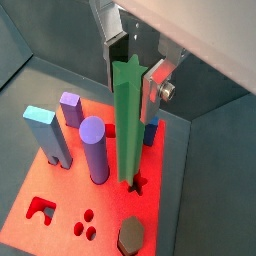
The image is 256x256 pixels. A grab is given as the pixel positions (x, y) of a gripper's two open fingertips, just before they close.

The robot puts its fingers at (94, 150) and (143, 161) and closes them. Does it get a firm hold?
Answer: No

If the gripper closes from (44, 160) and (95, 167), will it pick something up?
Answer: No

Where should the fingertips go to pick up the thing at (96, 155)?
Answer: [[75, 152], [113, 140]]

